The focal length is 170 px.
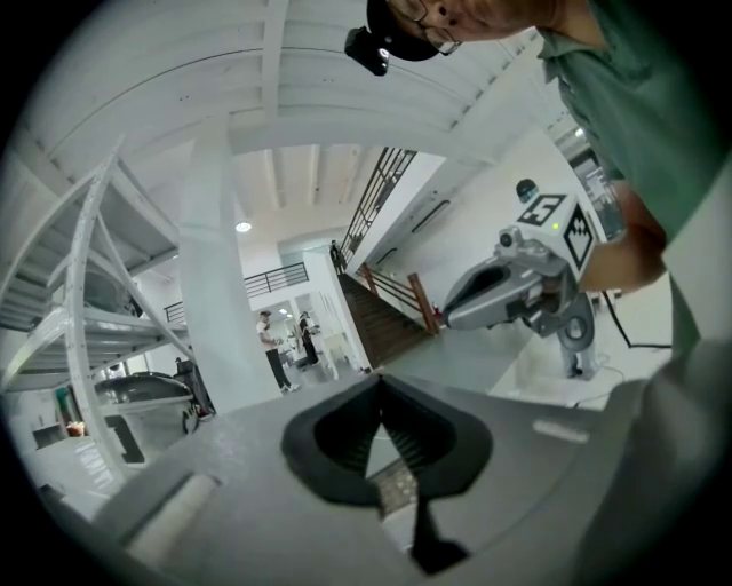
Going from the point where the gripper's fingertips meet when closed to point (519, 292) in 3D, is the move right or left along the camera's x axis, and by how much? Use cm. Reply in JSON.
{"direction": "right", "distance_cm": 14.7}

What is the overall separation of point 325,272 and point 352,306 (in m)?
0.739

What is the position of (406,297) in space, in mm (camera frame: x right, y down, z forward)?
(755, 141, 3454)

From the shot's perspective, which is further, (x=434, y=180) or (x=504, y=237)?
(x=434, y=180)

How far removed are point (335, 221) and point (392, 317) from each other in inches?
149.90

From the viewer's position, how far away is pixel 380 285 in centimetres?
438.6

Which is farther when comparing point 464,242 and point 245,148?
point 464,242

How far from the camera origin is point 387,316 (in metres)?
3.564

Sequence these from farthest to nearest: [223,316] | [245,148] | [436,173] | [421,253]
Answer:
1. [421,253]
2. [436,173]
3. [245,148]
4. [223,316]

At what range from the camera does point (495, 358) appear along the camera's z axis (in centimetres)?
144.4

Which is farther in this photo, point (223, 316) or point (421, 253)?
point (421, 253)

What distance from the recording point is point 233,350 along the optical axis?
0.524 meters

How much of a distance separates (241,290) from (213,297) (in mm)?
189

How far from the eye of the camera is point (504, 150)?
5.715 feet

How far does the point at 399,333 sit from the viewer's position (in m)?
3.069

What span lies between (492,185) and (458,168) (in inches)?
25.78

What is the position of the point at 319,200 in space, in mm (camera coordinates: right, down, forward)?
(-1579, -2843, 5044)

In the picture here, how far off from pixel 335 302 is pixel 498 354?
2333 millimetres

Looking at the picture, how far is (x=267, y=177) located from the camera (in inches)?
142.81

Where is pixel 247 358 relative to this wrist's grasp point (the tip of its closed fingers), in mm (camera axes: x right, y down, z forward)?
(-459, 202, 430)

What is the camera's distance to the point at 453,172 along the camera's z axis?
2.107 metres

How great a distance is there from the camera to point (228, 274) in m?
0.613

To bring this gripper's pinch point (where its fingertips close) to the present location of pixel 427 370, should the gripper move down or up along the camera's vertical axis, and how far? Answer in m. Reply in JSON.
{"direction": "down", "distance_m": 0.877}

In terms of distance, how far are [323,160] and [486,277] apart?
4.871 m

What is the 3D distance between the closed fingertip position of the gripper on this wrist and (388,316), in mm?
3510

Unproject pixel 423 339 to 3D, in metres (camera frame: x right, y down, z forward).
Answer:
(0.943, 0.856, 2.866)

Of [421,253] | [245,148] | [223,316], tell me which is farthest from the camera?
[421,253]
